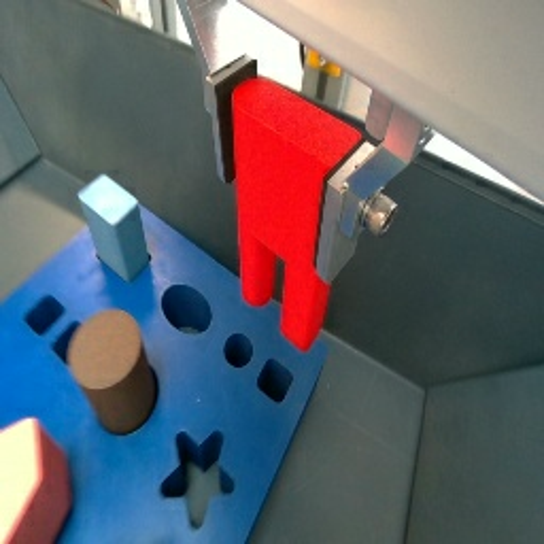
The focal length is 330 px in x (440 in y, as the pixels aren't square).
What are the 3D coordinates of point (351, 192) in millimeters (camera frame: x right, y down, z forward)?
(27, -19, 106)

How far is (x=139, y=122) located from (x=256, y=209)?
0.768ft

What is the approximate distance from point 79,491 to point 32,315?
12.0 cm

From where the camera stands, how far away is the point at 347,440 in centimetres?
28.1

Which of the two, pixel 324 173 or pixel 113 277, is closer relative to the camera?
pixel 324 173

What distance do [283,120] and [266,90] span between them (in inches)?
0.65

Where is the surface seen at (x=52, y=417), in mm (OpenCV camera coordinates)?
(-142, 73, 219)

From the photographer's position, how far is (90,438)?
0.215m

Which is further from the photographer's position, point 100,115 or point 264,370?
point 100,115

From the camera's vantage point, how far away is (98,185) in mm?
257

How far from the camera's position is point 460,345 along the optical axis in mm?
280

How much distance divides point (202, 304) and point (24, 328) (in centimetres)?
13.4

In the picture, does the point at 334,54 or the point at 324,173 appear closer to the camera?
the point at 334,54

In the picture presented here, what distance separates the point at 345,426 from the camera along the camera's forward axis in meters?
0.286

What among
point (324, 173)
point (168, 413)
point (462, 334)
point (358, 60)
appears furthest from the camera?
point (462, 334)

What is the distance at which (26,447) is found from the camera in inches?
6.39

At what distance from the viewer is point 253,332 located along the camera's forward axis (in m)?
0.265

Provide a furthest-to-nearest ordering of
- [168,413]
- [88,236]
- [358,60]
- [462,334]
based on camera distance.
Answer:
[88,236] > [462,334] > [168,413] > [358,60]

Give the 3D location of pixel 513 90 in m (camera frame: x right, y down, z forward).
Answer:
(0.044, -0.024, 0.059)

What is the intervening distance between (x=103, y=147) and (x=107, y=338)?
0.768 feet

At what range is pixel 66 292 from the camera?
10.51 inches

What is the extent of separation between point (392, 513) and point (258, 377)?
13.3cm

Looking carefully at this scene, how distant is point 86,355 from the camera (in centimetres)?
18.9
